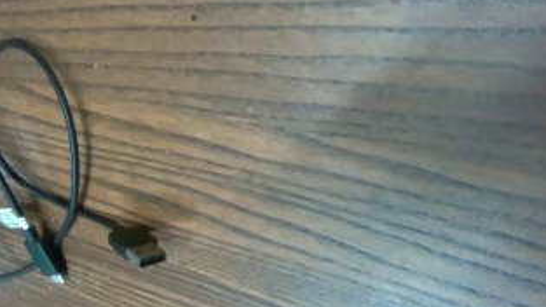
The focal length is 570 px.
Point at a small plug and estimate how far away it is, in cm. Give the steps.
Location: (46, 255)
Edge pixels: (25, 237), (64, 276)
Apparent size = √((64 − 25)² + (276 − 237)²) = 55 px
Physical size ≈ 2.7 cm
Depth = focal length × physical size ÷ apparent size = 570 × 2.7 ÷ 55 = 28.0 cm
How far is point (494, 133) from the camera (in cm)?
16.7
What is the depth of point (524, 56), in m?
0.16
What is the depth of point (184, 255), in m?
0.24
